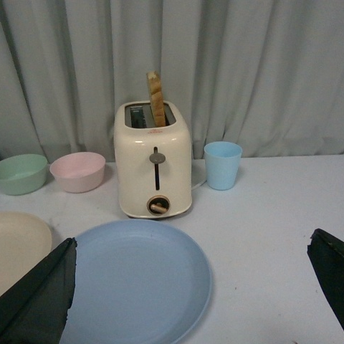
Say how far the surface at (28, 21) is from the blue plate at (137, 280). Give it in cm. 50
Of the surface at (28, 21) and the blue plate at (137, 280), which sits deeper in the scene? surface at (28, 21)
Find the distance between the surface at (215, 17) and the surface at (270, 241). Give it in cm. 42
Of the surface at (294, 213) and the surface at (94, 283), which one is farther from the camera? surface at (294, 213)
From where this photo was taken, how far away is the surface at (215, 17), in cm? 55
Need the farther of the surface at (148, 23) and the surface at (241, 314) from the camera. surface at (148, 23)
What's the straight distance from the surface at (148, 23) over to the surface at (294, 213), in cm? 45
